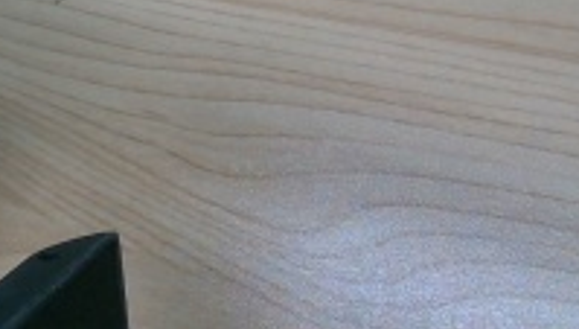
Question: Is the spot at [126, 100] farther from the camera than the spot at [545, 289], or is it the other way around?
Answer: the spot at [126, 100]

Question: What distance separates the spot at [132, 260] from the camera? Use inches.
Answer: approx. 3.4 inches

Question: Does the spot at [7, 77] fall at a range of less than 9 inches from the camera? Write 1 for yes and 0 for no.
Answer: 1

